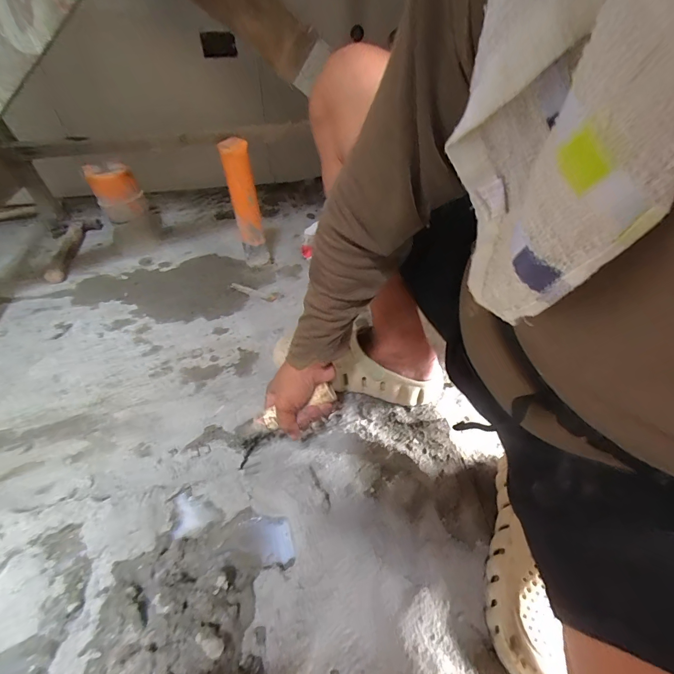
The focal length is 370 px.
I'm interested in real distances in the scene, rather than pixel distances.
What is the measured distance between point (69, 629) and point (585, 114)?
1.840 feet

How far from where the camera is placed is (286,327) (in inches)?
30.80

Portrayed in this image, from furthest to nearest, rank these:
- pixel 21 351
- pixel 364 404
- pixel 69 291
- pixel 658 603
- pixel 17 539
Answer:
pixel 69 291 > pixel 21 351 > pixel 364 404 > pixel 17 539 > pixel 658 603

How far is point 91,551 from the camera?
0.41m

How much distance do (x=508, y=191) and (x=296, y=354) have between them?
30.8cm

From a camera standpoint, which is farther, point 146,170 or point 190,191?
point 190,191

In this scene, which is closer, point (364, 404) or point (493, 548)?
point (493, 548)

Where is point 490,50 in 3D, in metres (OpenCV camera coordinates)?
(0.065, -0.121, 0.157)

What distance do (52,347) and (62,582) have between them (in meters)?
0.51

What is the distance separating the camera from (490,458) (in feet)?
1.88

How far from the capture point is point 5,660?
34.7 cm

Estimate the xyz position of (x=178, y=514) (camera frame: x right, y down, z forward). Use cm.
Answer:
(-19.6, 21.9, 45.7)

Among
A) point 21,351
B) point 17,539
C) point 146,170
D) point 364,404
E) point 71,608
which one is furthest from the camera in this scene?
point 146,170

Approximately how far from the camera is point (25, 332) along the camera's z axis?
77.3 centimetres

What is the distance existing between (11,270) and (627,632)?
123.1 cm

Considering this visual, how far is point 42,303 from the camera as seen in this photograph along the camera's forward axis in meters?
0.82

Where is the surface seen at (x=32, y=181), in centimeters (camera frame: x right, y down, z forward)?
(-81.6, -41.7, 99.2)

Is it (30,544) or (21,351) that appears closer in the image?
(30,544)

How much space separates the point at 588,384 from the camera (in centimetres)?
21.3

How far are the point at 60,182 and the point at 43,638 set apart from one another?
44.70 inches

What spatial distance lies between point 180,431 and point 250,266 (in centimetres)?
45.9

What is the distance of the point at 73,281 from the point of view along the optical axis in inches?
34.95

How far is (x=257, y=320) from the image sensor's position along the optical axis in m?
0.81
